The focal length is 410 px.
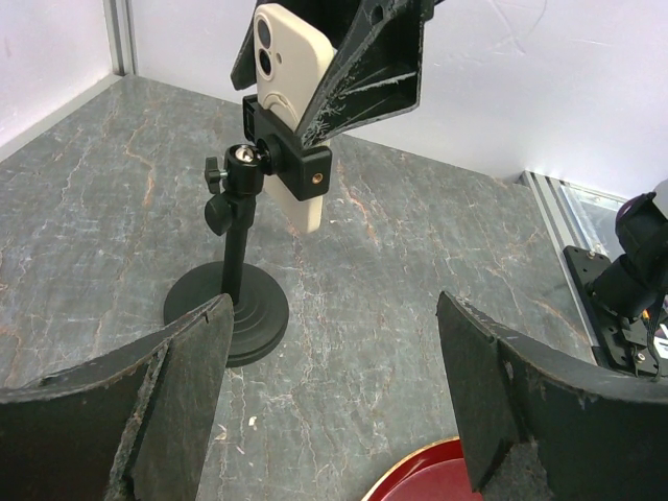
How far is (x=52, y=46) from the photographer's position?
53.7cm

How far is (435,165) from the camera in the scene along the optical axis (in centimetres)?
68.6

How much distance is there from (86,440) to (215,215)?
209 mm

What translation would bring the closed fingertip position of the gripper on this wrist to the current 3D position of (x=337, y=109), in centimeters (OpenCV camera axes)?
(0.0, -10.1, 8.7)

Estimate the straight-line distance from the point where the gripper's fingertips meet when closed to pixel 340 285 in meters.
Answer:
0.297

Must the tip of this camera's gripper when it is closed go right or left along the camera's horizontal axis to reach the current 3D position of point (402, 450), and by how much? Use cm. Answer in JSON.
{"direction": "right", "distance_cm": 5.3}

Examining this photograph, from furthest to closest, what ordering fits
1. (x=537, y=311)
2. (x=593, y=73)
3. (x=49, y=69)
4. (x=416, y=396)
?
(x=593, y=73) → (x=49, y=69) → (x=537, y=311) → (x=416, y=396)

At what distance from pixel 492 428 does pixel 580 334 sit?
0.463 metres

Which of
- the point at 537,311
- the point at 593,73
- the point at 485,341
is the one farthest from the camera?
the point at 593,73

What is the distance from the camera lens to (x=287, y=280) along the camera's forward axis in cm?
43.2

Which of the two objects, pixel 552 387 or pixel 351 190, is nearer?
pixel 552 387

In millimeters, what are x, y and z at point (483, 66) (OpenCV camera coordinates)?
(224, -290, 635)

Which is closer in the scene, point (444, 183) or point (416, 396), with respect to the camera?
point (416, 396)

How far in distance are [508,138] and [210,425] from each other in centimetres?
71.8

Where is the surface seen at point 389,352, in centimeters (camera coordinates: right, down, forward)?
(4.8, 9.8, 40.0)

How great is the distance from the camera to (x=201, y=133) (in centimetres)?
58.9

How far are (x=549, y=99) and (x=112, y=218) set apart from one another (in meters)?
0.661

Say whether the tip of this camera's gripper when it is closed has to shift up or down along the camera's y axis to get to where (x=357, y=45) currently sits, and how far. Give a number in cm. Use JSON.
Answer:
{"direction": "up", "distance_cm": 12.7}

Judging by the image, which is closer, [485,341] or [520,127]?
[485,341]

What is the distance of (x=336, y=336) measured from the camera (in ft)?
1.306

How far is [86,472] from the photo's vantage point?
6.5cm

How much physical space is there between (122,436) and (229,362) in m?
0.281

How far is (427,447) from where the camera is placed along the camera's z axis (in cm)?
31.1

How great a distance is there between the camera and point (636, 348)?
1.541ft

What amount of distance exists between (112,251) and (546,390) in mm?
425

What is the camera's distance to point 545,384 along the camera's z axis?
72 mm

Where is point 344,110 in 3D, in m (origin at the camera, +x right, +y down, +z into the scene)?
(0.003, -0.083, 0.240)
